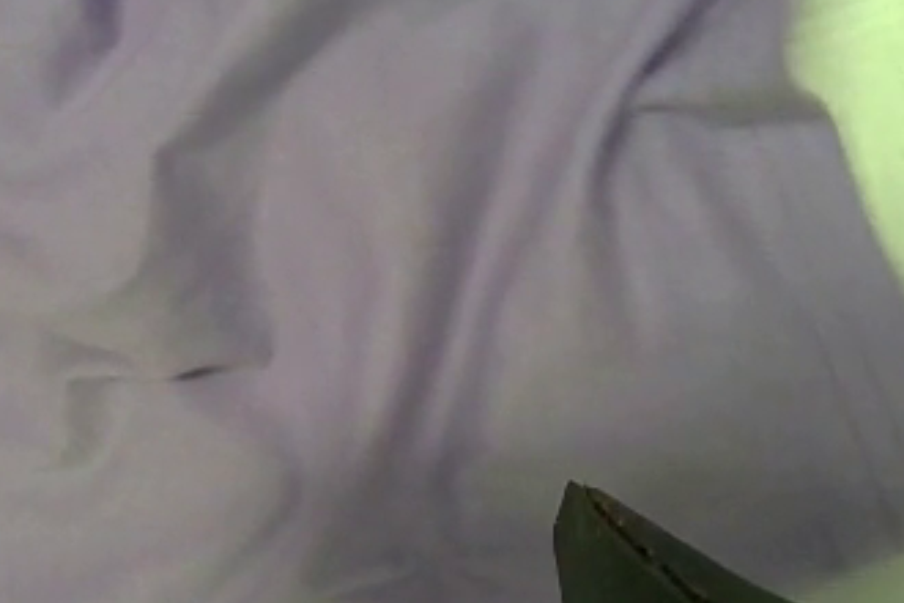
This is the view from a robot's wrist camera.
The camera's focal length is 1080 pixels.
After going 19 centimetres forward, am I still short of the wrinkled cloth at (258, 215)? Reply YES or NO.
NO
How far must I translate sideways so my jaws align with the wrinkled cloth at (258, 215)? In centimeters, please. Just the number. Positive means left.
0.6
